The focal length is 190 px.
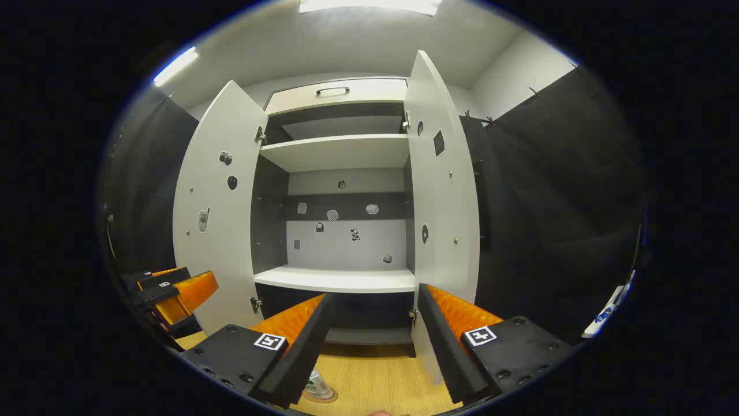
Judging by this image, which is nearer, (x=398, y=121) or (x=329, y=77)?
(x=398, y=121)

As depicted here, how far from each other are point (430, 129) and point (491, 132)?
1.12 m

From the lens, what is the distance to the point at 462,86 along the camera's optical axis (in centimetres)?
154.7

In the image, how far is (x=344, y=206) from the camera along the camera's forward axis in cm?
79.8

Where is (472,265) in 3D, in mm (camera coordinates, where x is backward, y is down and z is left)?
(-202, 77, -131)

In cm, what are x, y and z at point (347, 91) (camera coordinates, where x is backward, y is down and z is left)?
(-48.5, -45.3, 7.5)

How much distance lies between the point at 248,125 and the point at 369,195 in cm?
57.5

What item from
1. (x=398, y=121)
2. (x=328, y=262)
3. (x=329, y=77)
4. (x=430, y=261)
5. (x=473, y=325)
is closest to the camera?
(x=473, y=325)

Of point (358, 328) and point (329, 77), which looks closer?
point (358, 328)

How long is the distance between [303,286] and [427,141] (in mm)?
522

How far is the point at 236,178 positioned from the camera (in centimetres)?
39.3

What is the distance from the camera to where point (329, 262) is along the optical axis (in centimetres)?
77.0

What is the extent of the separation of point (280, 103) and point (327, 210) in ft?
1.77

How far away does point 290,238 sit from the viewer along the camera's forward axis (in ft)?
2.53

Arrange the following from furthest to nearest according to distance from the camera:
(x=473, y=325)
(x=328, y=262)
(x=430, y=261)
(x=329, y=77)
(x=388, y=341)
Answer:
(x=329, y=77)
(x=328, y=262)
(x=388, y=341)
(x=430, y=261)
(x=473, y=325)

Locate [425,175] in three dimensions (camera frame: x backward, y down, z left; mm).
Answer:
(-372, -89, -116)

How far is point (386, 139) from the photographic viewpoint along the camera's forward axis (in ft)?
1.61

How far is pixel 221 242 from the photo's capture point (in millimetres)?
339

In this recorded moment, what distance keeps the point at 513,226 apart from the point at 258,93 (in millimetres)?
2659

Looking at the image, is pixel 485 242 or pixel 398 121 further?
pixel 485 242

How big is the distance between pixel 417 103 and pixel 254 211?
58.2cm

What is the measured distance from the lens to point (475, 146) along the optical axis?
3.236 ft

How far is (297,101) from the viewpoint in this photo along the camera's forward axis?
487 millimetres
